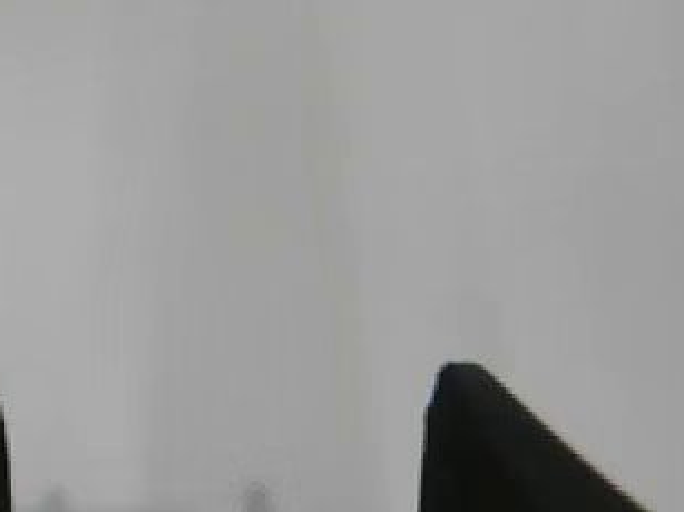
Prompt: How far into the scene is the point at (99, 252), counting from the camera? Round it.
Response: I'd say 32 centimetres.

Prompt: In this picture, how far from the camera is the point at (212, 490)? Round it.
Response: Close to 28 centimetres.

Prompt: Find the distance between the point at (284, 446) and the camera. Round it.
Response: I'd say 29 centimetres.

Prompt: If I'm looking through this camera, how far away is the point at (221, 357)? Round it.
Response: It's about 31 centimetres away.

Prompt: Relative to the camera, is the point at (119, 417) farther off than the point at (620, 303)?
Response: no

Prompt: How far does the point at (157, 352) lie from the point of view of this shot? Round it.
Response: It's 30 centimetres away.

